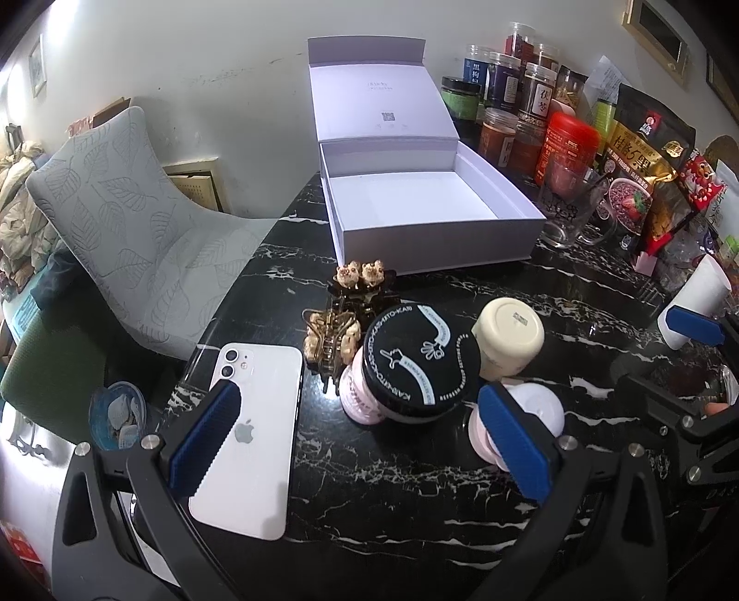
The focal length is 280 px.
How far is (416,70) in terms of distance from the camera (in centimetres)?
41.1

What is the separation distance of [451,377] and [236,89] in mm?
819

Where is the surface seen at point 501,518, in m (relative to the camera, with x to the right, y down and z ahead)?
(0.096, 0.152, 0.132)

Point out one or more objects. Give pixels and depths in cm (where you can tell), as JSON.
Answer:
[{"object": "black-lidded jar", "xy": [416, 361], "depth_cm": 14.6}, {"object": "white phone", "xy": [259, 416], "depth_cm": 17.8}, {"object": "open lilac box", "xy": [430, 217]}, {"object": "round pink-and-white case", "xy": [541, 412]}, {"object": "black marble counter", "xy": [416, 486], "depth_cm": 15.4}]

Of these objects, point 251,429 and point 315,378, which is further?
point 315,378

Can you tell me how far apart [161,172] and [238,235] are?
336mm

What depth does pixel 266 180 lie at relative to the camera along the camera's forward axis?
76.7 cm

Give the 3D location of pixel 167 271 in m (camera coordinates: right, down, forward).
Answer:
(-0.514, -0.065, 0.627)

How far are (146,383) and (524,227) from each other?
1.149 m

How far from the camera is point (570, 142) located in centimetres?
32.4

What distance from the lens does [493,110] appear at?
0.366 meters

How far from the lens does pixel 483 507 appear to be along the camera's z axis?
13.9 cm

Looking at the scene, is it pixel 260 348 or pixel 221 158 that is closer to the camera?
pixel 260 348

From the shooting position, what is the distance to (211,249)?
726 mm

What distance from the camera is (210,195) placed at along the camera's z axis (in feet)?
2.662

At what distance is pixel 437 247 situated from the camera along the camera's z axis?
255mm

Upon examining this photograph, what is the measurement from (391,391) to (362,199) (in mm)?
286

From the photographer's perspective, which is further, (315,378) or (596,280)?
(596,280)
